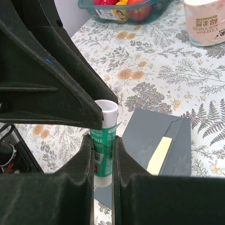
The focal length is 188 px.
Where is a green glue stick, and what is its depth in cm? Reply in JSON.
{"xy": [106, 145], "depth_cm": 13.2}
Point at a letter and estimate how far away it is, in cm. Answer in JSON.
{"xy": [160, 155], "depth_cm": 36.0}
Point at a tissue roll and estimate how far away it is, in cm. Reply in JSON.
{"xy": [212, 19], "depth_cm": 38.4}
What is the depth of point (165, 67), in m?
0.471
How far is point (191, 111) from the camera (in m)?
0.381
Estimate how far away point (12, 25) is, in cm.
10.5
